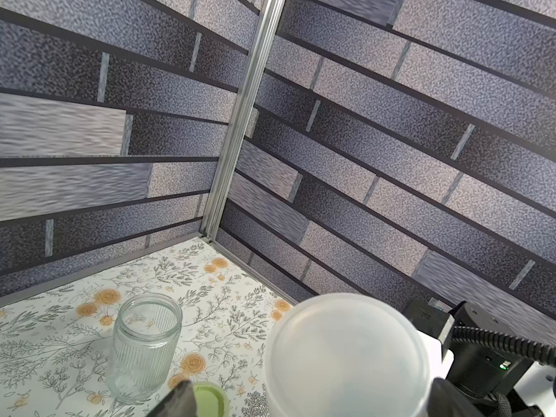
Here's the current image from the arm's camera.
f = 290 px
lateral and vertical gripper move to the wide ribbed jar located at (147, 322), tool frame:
20.6 centimetres left, 18.2 centimetres down
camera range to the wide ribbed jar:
37.1 centimetres
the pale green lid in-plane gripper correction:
15.2 centimetres left, 33.8 centimetres down
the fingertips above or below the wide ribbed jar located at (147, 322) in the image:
below
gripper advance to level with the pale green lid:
22.8 centimetres
